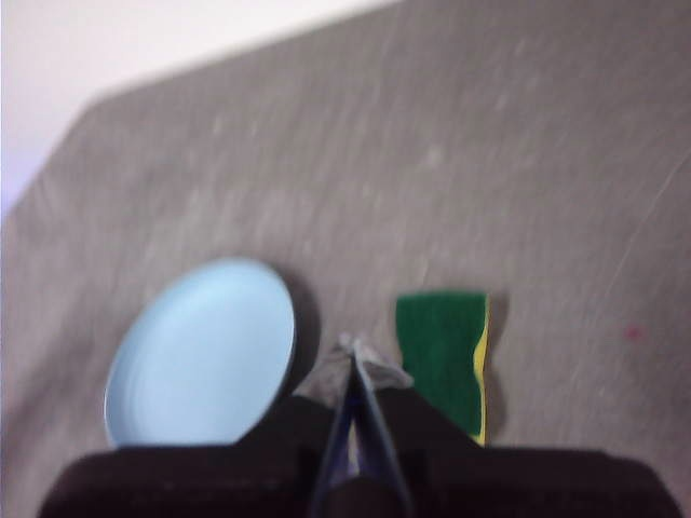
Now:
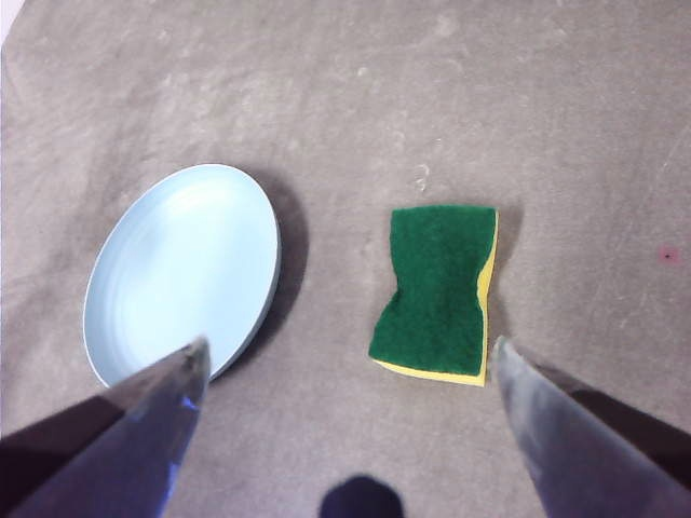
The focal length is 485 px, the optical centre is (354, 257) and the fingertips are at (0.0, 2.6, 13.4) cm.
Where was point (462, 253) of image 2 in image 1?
[459, 333]
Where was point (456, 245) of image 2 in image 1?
[453, 327]
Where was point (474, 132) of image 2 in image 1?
[463, 236]
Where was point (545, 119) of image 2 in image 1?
[522, 226]
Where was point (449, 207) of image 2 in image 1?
[446, 295]
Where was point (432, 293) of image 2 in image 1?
[434, 367]
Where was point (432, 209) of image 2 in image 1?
[431, 297]
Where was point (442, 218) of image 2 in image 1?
[440, 304]
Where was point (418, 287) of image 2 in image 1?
[422, 362]
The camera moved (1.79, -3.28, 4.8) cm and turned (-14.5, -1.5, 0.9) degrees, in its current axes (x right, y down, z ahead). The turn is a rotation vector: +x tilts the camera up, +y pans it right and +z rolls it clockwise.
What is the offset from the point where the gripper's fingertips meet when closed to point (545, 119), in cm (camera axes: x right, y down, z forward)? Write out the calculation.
Match in image 1: (522, 226)
Lens distortion: small
Corrected for the turn = (522, 226) rotated by (14.5, 1.5, -0.9) degrees = (544, 94)
Shift in y = 94 − 119 = -25 px
Pixels from centre = 94 − 257 = -163 px
Depth = (focal length × move down − pixels from centre × move ahead) / shift = (485 × (-3.28) − (-163) × 4.8) / (-25) = (-1590.8 − (-782.4)) / (-25) = -808.4 / (-25) = 32.3 cm
Right of the camera = (x − centre x) × depth / focal length = (545 − 354) × 32.3 / 485 = 12.7 cm
Down from the camera = (y − centre y) × depth / focal length = (119 − 257) × 32.3 / 485 = -9.2 cm
From the fingertips = (right, down, depth) − fingertips = (12.7, -9.2, 32.3) − (0.0, 2.6, 13.4) = (12.7, -11.8, 18.9) cm
Would the fingertips close on that exact spot? no
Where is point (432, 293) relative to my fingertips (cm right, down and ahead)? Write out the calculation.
Match in image 1: (434, 367)
Lens distortion: small
Corrected for the turn = (434, 367) rotated by (14.5, 1.5, -0.9) degrees = (446, 241)
Shift in y = 241 − 293 = -52 px
Pixels from centre = 241 − 257 = -16 px
Depth = (focal length × move down − pixels from centre × move ahead) / shift = (485 × (-3.28) − (-16) × 4.8) / (-52) = (-1590.8 − (-76.8)) / (-52) = -1514 / (-52) = 29.1 cm
Right of the camera = (x − centre x) × depth / focal length = (432 − 354) × 29.1 / 485 = 4.7 cm
Down from the camera = (y − centre y) × depth / focal length = (293 − 257) × 29.1 / 485 = 2.2 cm
From the fingertips = (right, down, depth) − fingertips = (4.7, 2.2, 29.1) − (0.0, 2.6, 13.4) = (4.7, -0.4, 15.7) cm
Would the fingertips close on that exact spot? no
